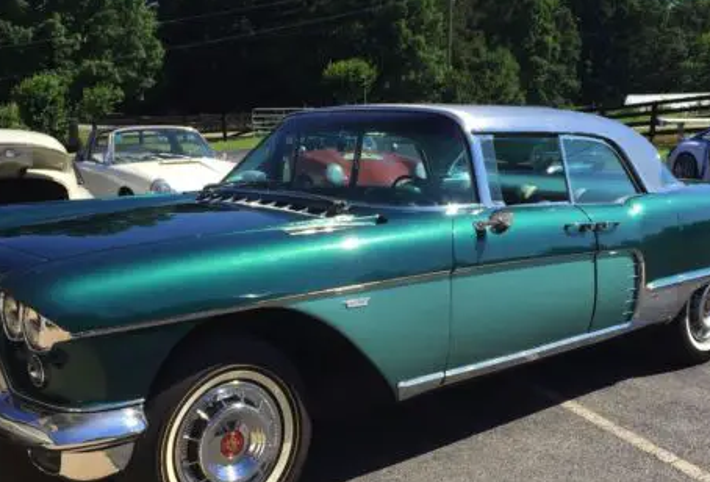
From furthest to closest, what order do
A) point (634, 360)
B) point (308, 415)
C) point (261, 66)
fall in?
1. point (261, 66)
2. point (634, 360)
3. point (308, 415)

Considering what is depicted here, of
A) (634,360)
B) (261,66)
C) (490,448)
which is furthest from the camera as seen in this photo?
(261,66)

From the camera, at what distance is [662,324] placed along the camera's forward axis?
475 cm

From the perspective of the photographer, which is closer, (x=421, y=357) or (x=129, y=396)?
(x=129, y=396)

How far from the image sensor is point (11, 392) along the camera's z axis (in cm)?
265

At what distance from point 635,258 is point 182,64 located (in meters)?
57.9

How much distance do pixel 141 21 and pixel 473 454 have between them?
45.5m

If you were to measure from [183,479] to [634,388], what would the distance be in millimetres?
2921

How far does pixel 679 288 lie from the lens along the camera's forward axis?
14.9ft

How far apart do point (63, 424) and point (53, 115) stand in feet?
102

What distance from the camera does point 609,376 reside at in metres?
4.93

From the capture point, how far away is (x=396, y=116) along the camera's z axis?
4.03m

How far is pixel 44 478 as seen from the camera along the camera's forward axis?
3.42 metres

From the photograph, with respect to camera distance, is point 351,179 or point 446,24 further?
point 446,24

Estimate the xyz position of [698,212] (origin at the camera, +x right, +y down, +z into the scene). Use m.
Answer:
(1.98, -0.17, 4.68)

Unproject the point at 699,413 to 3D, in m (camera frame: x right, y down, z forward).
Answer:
(1.82, 0.91, 4.33)

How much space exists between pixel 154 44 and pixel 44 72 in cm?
892

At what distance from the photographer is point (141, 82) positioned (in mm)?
46854

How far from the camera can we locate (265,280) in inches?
114

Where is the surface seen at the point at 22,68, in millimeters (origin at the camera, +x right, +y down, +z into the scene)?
(-17073, -8874, 39990)

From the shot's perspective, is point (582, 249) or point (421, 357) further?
point (582, 249)

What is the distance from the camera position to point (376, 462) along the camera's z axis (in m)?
3.67

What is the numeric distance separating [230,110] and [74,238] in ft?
185
